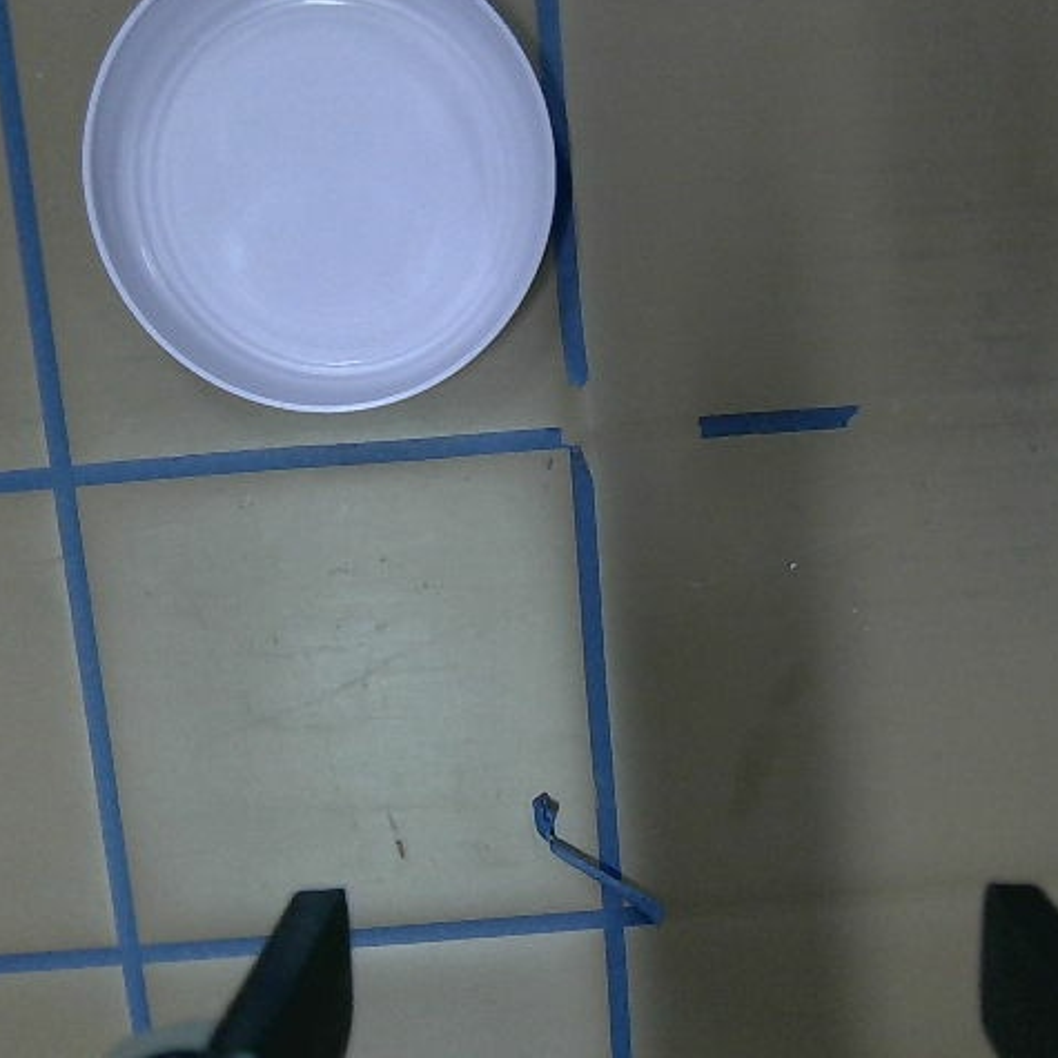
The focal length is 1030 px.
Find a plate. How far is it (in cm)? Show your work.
Location: (321, 165)
Edges: (85, 200), (553, 200)
Apparent size = 553 - 85 = 468 px
Physical size ≈ 19.8 cm
Depth = focal length × physical size / apparent size = 1030 × 19.8 / 468 = 43.6 cm
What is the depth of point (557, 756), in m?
0.50
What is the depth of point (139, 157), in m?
0.44
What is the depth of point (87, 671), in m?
0.49
